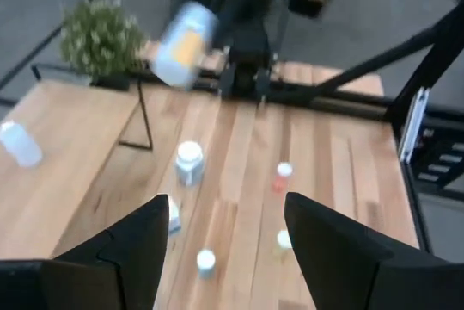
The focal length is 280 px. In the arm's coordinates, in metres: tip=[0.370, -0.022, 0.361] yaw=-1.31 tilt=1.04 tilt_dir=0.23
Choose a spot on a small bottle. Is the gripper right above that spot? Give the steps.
Small bottle: at (20, 145)
Spot straight below the gripper: below the picture
Gap right in the picture ≈ -0.240 m
Gap up in the picture ≈ 0.189 m
Picture right, in the arm's axes = (cos(yaw), sin(yaw)) = (cos(-1.31), sin(-1.31)) = (0.258, -0.966)
Picture up, in the arm's axes = (-sin(yaw), cos(yaw)) = (0.966, 0.258)
Move = gap right × picture right + gap up × picture up = -0.240 × (0.258, -0.966) + 0.189 × (0.966, 0.258) = (0.121, 0.281) m
New position = tip + move = (0.370, -0.022) + (0.121, 0.281) = (0.491, 0.259) m
Distance to move = √(0.121² + 0.281²) = 0.306 m
Lined up (within 0.02 m)? 0.306 ≥ 0.02, so no
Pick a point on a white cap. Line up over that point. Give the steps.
White cap: at (285, 167)
Spot straight below the gripper: below the picture
Gap right in the picture ≈ 0.155 m
Gap up in the picture ≈ 0.252 m
Picture right, in the arm's axes = (cos(yaw), sin(yaw)) = (cos(-1.31), sin(-1.31)) = (0.258, -0.966)
Picture up, in the arm's axes = (-sin(yaw), cos(yaw)) = (0.966, 0.258)
Move = gap right × picture right + gap up × picture up = 0.155 × (0.258, -0.966) + 0.252 × (0.966, 0.258) = (0.283, -0.085) m
New position = tip + move = (0.370, -0.022) + (0.283, -0.085) = (0.653, -0.107) m
Distance to move = √(0.283² + (-0.085)²) = 0.295 m
Lined up before the move (within 0.02 m)? 0.295 ≥ 0.02, so no
